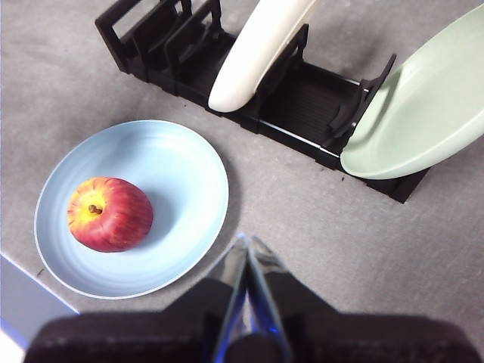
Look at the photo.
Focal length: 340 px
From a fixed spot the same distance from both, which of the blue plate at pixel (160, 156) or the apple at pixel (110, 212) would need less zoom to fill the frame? The blue plate.
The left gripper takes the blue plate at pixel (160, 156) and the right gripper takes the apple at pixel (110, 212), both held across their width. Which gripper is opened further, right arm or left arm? Left arm.
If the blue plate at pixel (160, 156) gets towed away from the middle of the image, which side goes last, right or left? Right.
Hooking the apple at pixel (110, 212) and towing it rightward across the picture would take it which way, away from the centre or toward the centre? Toward the centre.
